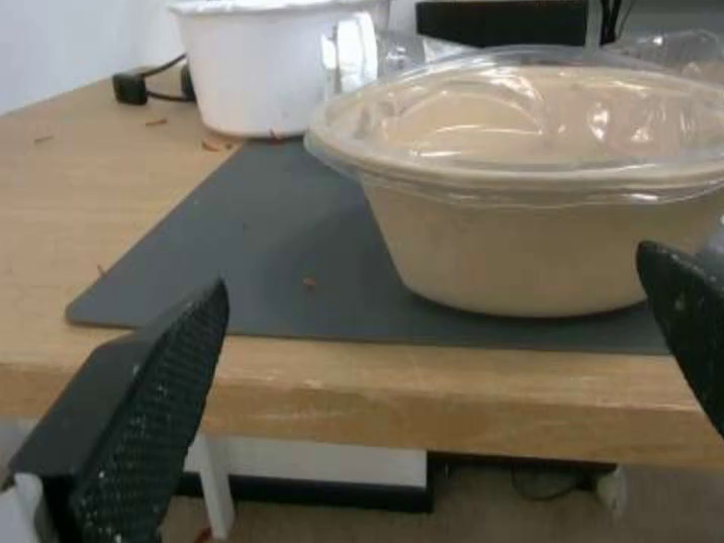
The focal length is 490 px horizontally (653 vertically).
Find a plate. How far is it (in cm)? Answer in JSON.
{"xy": [550, 197], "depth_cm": 15.9}
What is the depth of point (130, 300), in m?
0.247
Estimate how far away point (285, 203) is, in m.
0.335
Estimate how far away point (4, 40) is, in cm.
83.1
